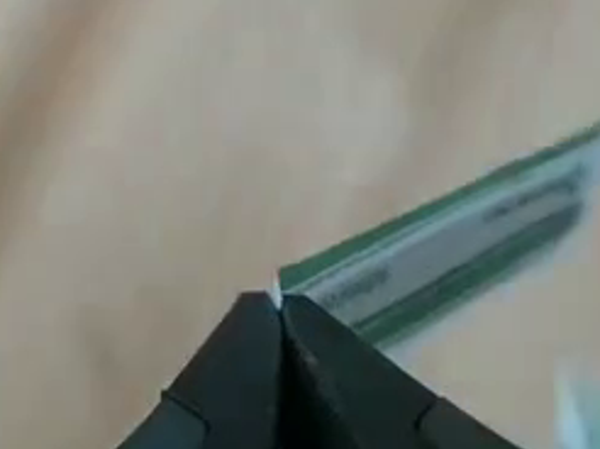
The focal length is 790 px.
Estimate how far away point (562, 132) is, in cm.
22.5
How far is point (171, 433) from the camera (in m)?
0.067
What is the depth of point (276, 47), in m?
0.226
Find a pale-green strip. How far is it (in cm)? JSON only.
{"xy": [459, 235], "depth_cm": 21.8}
